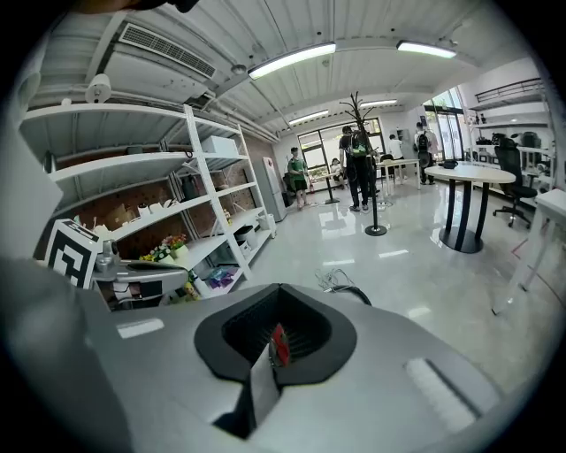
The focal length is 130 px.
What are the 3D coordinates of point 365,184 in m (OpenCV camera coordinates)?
(1.686, -0.798, 2.354)

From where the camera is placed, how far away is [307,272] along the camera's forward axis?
1304 mm

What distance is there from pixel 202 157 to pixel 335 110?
4.944 meters

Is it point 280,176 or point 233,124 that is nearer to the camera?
point 233,124

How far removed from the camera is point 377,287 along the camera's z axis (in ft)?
2.815

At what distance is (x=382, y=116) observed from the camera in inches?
128.83

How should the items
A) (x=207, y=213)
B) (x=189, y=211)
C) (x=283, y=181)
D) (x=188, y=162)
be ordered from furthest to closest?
(x=283, y=181) > (x=207, y=213) > (x=189, y=211) > (x=188, y=162)

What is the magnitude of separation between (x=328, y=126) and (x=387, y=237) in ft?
15.481

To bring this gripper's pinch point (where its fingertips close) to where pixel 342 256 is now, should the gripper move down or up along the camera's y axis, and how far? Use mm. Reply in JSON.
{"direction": "down", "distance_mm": 293}

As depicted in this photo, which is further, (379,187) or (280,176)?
(280,176)

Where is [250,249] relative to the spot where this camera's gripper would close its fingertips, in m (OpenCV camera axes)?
(-0.377, 0.258, 1.536)

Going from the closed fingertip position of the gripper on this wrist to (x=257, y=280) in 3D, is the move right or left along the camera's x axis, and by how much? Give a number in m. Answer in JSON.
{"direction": "left", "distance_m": 0.250}

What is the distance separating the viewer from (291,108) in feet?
9.811

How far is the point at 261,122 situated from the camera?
133.14 inches

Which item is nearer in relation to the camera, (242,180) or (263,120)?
(242,180)

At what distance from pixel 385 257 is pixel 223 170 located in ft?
8.497

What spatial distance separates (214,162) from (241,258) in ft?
4.233

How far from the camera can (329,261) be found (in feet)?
4.430

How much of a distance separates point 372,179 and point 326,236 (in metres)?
0.968

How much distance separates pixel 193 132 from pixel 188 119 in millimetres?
139

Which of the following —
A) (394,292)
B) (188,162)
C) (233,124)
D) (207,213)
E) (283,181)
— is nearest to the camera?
(394,292)

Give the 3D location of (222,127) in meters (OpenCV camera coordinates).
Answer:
(-0.748, -1.230, 1.405)

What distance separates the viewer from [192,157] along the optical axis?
0.969 metres

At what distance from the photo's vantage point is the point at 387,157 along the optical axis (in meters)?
3.015

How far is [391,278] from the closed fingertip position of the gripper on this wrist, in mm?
1247

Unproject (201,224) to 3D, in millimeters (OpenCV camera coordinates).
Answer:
(-1115, -1, 1701)

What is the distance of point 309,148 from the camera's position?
15.304 feet
